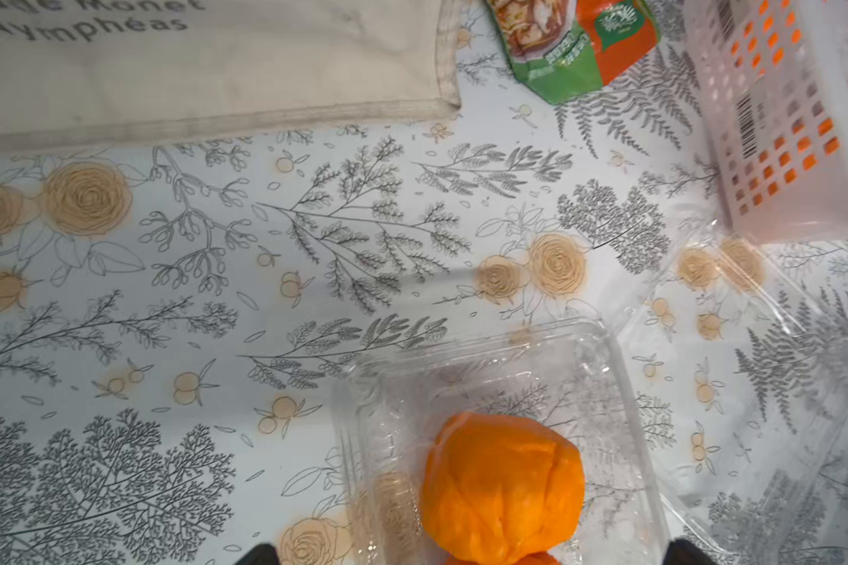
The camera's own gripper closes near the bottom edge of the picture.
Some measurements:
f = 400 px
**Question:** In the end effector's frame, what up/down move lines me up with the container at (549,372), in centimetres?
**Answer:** The up/down move of the end effector in its own frame that lines it up with the container at (549,372) is 4.0 cm down.

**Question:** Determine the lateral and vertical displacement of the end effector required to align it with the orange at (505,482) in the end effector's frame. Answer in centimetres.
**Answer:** In the tool frame, pointing the fingers straight at the orange at (505,482) calls for a shift of 1.6 cm to the right and 3.8 cm down.

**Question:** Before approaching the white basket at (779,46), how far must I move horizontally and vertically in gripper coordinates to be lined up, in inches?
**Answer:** Move the gripper 6.8 in to the right and 4.8 in up.

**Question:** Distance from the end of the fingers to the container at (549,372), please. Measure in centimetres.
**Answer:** About 15.7 cm straight-line.

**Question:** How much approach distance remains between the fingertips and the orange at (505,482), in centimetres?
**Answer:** Still 6.0 cm.

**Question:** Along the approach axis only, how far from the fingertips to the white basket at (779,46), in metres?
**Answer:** Approximately 0.199 m.

